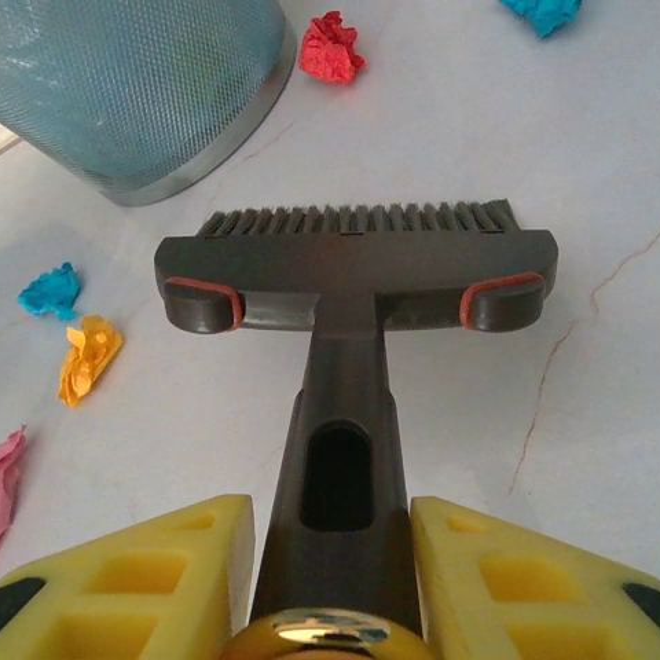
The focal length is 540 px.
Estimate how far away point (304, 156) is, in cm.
35.2
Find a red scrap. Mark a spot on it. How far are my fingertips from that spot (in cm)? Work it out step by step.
Where the fingertips would meet: pixel (331, 523), depth ≈ 9.4 cm
Red scrap: pixel (327, 58), depth ≈ 35.2 cm
Forward = object depth - fingertip depth = 35.2 - 9.4 = 25.8 cm
Right of the fingertips ≈ 0.2 cm
Down from the fingertips ≈ -21.2 cm
Total distance = √(forward² + right² + down²) = √(25.8² + 0.2² + (-21.2)²) = 33.4 cm
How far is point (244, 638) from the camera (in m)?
0.062
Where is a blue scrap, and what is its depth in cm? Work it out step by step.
Pixel: (52, 294)
Edge pixels: (30, 285), (78, 293)
Span in pixels = √((78 - 30)² + (293 - 285)²) = 49 px
Actual span ≈ 3.8 cm
Distance from the camera = focal length · actual span / span in pixels = 540 · 3.8 / 49 = 41.9 cm
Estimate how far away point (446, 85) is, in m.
0.315
